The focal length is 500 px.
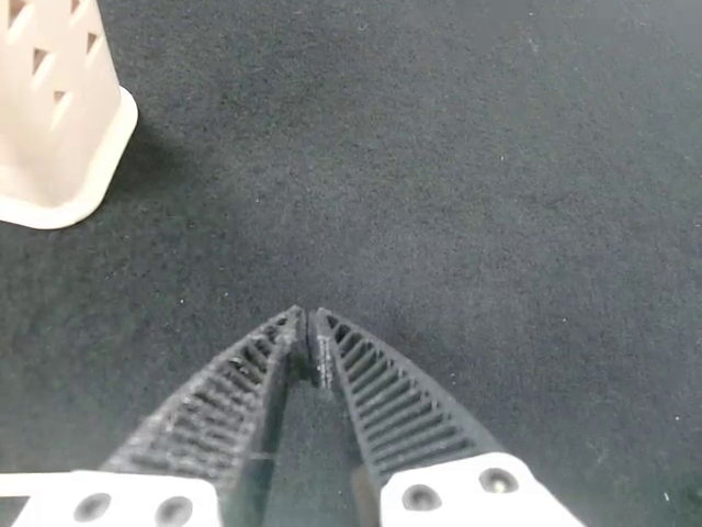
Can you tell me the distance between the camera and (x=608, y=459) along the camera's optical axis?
17.7 centimetres

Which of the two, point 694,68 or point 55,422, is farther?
point 694,68

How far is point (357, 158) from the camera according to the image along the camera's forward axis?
0.720ft

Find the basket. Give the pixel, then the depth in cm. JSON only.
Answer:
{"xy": [49, 110], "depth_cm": 15.8}

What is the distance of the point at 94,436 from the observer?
15.8 cm

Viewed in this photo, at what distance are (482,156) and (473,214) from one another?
0.033 m

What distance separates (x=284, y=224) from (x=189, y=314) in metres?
0.051

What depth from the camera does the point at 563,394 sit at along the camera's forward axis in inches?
7.30

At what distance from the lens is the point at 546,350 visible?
19.2 centimetres

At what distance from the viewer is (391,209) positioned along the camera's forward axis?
0.211m

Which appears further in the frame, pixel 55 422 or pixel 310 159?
pixel 310 159

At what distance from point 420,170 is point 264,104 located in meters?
0.076

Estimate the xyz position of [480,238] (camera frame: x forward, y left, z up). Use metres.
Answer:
(0.210, -0.057, 0.008)

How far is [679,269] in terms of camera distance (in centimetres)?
21.8

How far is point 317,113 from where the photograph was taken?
8.97 inches

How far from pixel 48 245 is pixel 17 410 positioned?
0.058 m

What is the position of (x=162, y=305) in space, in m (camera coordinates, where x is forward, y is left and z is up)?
(0.179, 0.065, -0.017)

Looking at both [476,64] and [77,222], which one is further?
[476,64]
